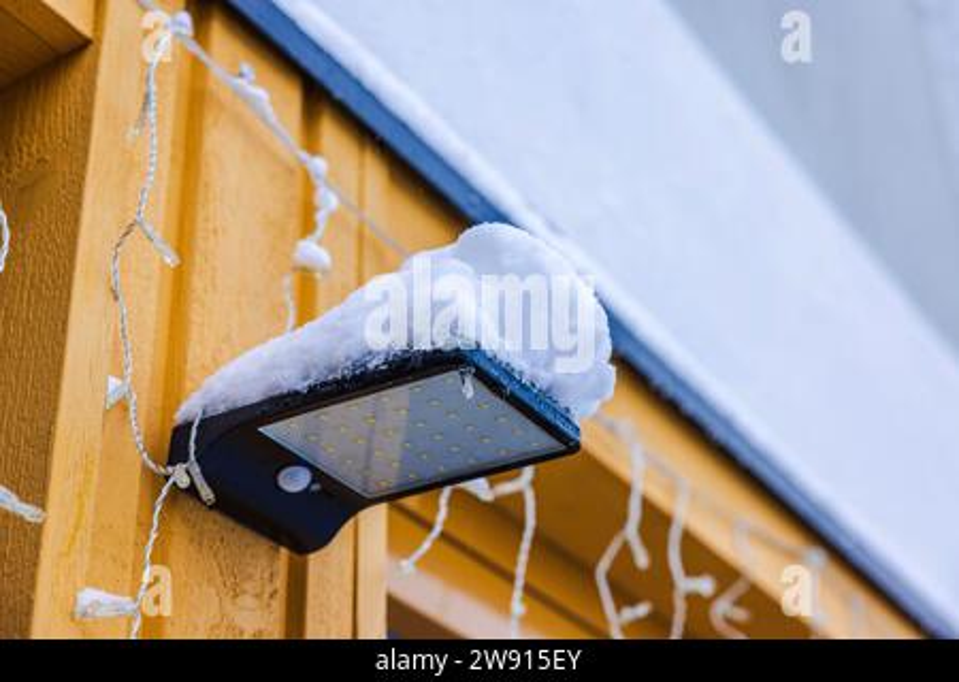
How distant is the snow cap at <442, 314> from the black lamp housing at <374, 440>?
Answer: 11 centimetres.
Which one is more distant from the lens: the snow cap or pixel <418, 101>?
Answer: Pixel <418, 101>.
Estimate the true distance between pixel <333, 442> and pixel <275, 465>.
Answer: 4 centimetres.
